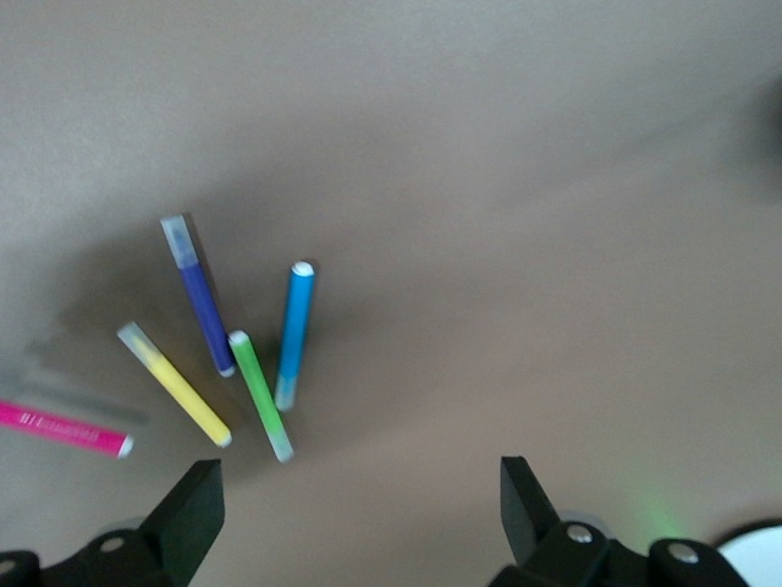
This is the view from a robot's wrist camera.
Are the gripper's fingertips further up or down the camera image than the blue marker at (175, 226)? down
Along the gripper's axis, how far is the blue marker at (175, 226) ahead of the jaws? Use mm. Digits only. 178
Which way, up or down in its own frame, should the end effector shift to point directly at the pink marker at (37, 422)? down
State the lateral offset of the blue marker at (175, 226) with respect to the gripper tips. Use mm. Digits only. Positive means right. -140
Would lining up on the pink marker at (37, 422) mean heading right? nope
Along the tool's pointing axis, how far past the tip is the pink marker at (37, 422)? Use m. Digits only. 0.21
